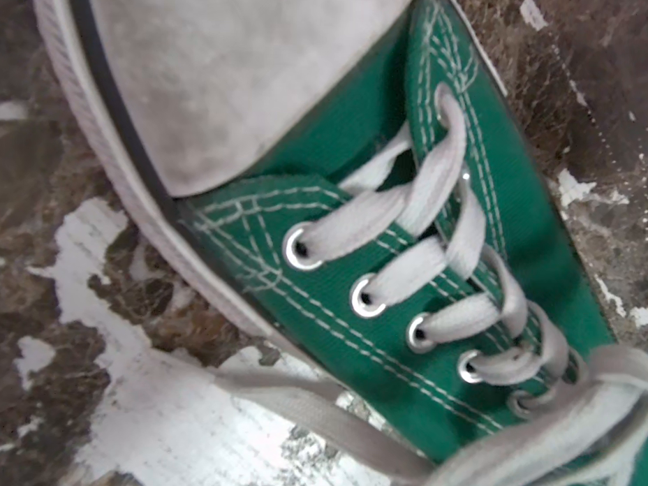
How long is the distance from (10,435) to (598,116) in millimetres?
201

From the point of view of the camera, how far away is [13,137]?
116 mm

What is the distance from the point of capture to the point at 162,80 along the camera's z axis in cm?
8.7

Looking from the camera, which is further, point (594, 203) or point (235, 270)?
point (594, 203)

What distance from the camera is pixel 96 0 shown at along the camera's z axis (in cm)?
8.5

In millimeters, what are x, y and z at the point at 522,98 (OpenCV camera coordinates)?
(67, -45, 154)

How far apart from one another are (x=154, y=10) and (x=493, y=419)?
111 millimetres

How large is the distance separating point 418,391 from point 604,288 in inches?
4.37

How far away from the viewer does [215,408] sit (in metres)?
0.134

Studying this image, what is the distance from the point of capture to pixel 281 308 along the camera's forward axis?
100 mm

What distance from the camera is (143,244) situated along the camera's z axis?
0.126m

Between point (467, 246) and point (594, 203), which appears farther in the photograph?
point (594, 203)

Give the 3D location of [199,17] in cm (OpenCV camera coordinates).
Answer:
(-2.0, -3.5, 8.6)

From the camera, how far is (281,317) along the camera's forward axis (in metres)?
0.102

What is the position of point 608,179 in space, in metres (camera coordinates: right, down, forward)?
(0.108, -0.022, 0.169)

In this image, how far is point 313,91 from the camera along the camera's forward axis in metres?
0.093

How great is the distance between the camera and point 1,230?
0.117 m

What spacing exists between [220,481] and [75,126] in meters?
0.095

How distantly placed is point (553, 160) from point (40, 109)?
5.94 inches

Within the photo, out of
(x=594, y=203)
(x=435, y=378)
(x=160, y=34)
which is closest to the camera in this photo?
(x=160, y=34)

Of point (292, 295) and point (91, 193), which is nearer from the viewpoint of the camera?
point (292, 295)

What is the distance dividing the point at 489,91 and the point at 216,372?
3.98 inches

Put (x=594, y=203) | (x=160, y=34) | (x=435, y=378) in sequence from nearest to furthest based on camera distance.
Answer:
(x=160, y=34) → (x=435, y=378) → (x=594, y=203)
